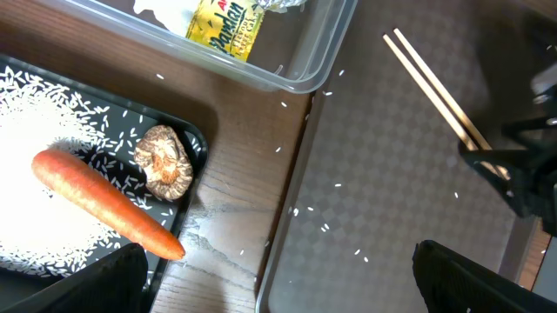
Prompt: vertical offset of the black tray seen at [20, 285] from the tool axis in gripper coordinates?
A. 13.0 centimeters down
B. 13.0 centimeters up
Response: A. 13.0 centimeters down

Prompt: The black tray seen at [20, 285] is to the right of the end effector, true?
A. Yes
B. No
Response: B. No

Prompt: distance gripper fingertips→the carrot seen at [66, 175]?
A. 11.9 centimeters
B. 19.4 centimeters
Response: B. 19.4 centimeters

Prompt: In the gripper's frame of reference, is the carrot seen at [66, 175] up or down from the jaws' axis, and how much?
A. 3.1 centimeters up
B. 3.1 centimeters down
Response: B. 3.1 centimeters down

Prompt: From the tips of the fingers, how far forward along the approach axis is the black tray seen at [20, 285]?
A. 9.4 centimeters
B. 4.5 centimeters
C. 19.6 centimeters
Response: A. 9.4 centimeters

